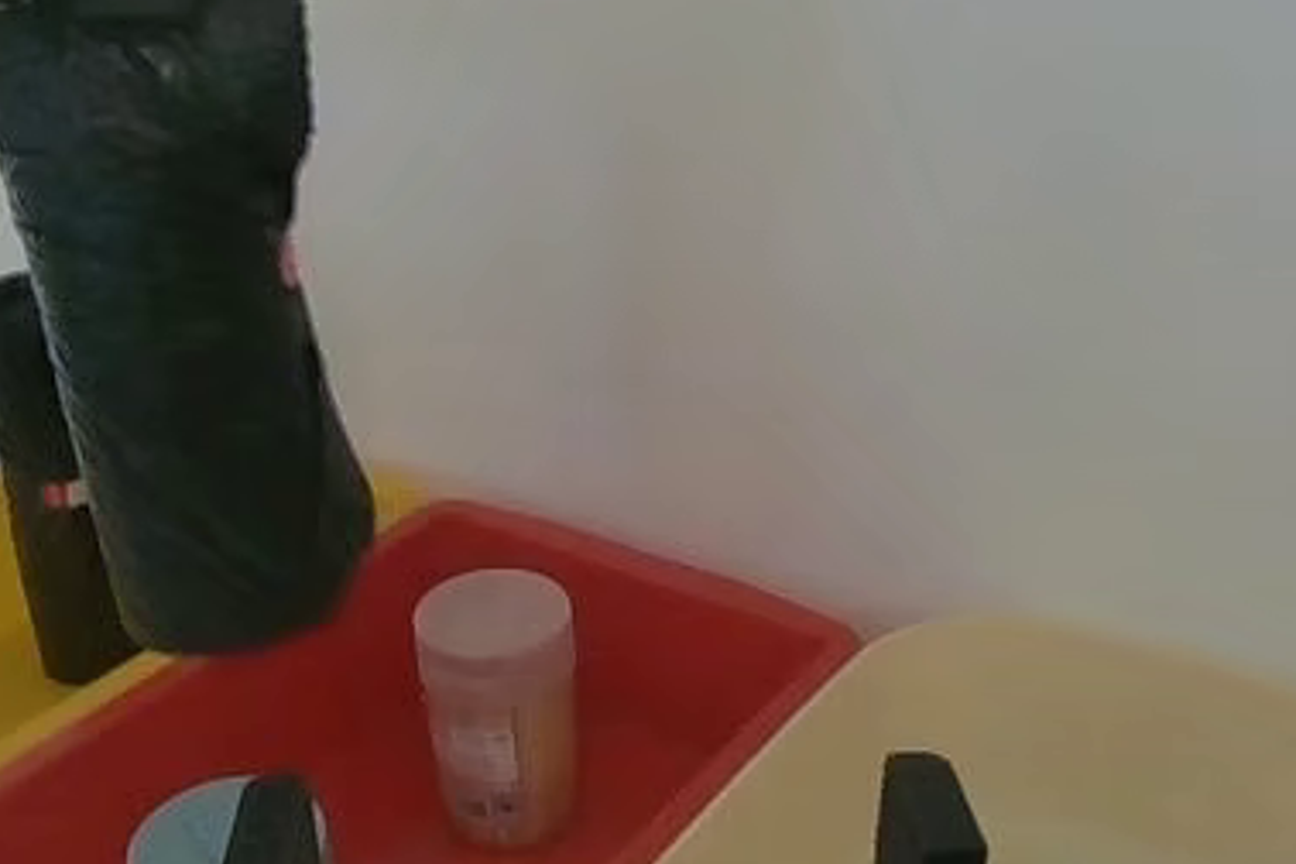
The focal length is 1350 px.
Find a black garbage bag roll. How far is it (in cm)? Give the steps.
Location: (152, 145)
Opposite edges: (10, 197), (302, 157)
Span in the image = sqrt((302 - 10)**2 + (197 - 157)**2) = 295 px
Physical span ~ 4.9 cm
Depth = focal length * physical span / span in the image = 1350 * 4.9 / 295 = 22.4 cm
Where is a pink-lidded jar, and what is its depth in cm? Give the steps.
Location: (495, 632)
Opposite edges: (495, 570), (495, 845)
Span in the image = 845 - 570 = 275 px
Physical span ~ 8.9 cm
Depth = focal length * physical span / span in the image = 1350 * 8.9 / 275 = 43.7 cm
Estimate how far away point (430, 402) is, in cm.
53.7
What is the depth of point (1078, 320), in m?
0.376
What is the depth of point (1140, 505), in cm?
38.9
